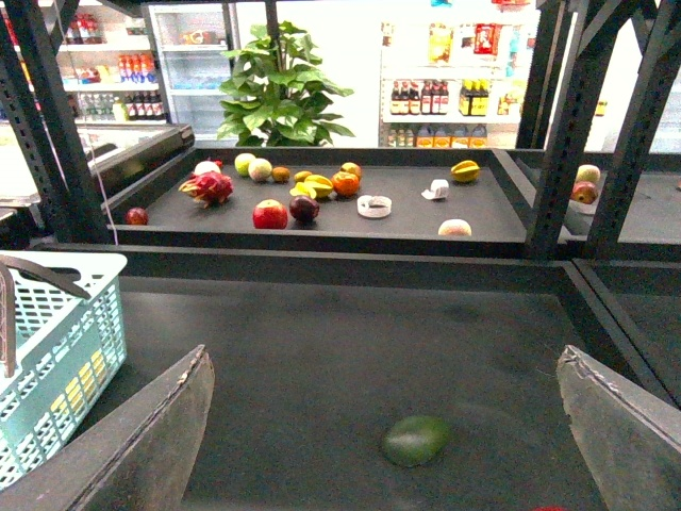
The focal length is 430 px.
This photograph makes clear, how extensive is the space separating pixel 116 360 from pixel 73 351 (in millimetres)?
126

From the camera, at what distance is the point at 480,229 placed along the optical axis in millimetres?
1131

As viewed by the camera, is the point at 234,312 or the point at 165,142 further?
the point at 165,142

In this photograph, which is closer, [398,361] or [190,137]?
[398,361]

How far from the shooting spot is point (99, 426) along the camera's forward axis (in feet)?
0.23

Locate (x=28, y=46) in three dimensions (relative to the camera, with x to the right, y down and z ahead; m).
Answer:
(-0.588, -0.402, 0.789)

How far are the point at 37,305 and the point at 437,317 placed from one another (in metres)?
0.67

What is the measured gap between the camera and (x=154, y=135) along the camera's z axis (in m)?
1.61

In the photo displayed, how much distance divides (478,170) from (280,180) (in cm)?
67.8

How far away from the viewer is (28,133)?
846 mm

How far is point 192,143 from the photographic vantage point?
1.81 meters

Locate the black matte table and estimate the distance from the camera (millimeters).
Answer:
(319, 362), 715 millimeters

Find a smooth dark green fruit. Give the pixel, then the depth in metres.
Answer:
(417, 440), 0.534 metres

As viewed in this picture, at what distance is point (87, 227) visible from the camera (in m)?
0.98

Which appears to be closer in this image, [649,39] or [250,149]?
[649,39]

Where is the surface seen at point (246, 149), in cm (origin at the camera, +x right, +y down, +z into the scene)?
(-37.8, -44.2, 168.8)

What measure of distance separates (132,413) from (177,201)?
1391 millimetres

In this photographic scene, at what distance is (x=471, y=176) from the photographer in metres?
1.42

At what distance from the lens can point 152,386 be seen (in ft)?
0.26
